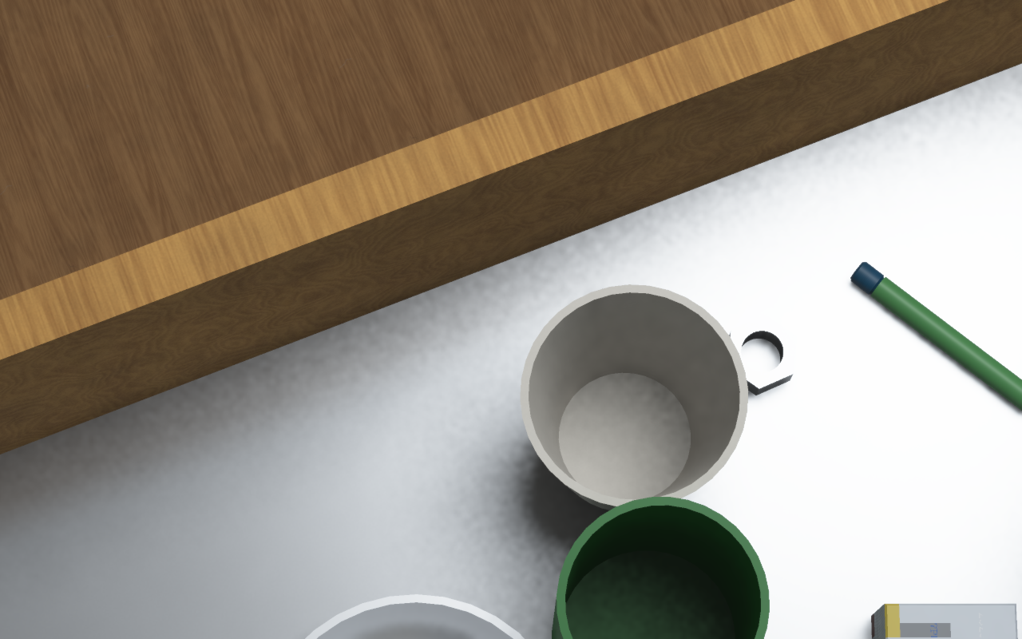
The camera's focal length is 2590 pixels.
Of the spot at pixel 4,274 and the spot at pixel 971,359, which sits deeper in the scene? Answer in a sentence.
The spot at pixel 4,274 is more distant.
Is distance camera to the nut at pixel 781,343 smaller than 51cm? Reply YES or NO.
NO
Are the camera and the spot at pixel 72,97 less than 400cm apart? Reply YES or NO.
YES
Compute the depth of the cup at pixel 633,395 in camera coordinates. Tell me briefly.
Depth: 100.8cm.
